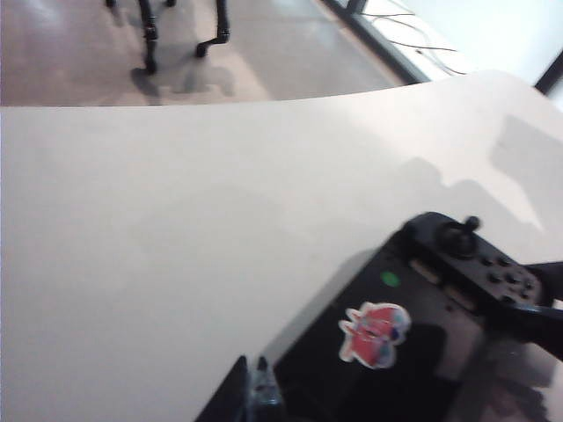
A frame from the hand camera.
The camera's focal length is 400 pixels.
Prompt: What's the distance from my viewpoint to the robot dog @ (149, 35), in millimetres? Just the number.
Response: 1282

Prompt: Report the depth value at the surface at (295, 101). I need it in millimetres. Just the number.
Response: 396

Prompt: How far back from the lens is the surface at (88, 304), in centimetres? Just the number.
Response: 22.2

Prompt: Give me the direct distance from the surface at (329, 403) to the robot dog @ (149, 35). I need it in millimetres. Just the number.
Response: 1350

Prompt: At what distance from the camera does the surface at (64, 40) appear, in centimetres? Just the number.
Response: 150.5

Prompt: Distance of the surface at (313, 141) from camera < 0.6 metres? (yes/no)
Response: Yes.

